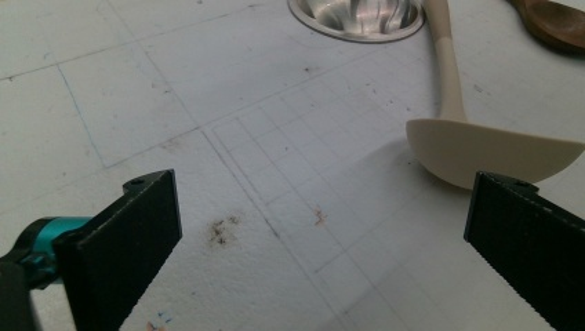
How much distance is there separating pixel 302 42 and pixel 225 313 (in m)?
0.23

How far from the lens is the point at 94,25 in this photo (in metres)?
0.28

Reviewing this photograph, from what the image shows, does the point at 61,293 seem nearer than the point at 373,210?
Yes

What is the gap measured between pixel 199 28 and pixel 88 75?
105 millimetres

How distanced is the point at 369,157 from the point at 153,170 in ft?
0.46

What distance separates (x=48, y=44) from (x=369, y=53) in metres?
0.28

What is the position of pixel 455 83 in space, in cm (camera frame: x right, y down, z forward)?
(13.2, -6.6, 24.0)

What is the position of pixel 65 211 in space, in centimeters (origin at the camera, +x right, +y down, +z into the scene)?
(-12.9, 2.6, 16.8)

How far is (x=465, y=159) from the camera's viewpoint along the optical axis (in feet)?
0.53

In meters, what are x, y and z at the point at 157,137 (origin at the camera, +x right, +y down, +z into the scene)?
(-0.092, -0.019, 0.204)

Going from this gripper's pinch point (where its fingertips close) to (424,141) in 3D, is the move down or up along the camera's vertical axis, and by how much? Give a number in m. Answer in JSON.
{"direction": "up", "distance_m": 0.021}

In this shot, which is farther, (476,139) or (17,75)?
(17,75)

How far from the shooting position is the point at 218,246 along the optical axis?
0.533ft

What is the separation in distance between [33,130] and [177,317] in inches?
6.51

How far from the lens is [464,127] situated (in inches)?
5.87

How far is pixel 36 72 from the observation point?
23.5cm

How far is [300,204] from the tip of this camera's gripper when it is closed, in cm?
6.8

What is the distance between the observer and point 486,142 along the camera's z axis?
150mm

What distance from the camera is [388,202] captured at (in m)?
0.18

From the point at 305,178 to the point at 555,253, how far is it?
13.6 cm

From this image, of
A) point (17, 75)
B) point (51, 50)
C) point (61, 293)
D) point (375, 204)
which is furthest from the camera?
point (51, 50)

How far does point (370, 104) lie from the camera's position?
0.23 meters

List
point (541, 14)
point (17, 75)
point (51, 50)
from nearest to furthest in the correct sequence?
point (17, 75) → point (51, 50) → point (541, 14)

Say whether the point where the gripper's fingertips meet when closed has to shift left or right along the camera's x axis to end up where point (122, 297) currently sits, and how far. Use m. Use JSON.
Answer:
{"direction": "left", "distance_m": 0.047}

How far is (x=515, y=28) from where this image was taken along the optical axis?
0.32 meters

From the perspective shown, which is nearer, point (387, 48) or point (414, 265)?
point (414, 265)

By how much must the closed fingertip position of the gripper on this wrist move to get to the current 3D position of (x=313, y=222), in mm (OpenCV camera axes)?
(3, 26, 60)
